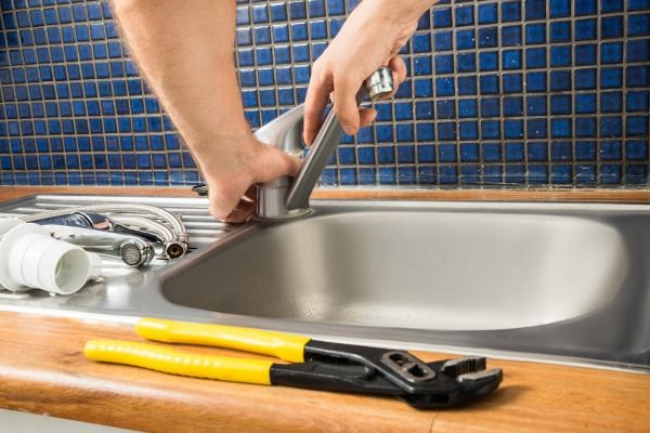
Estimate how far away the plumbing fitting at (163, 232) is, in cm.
93.5
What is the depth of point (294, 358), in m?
0.483
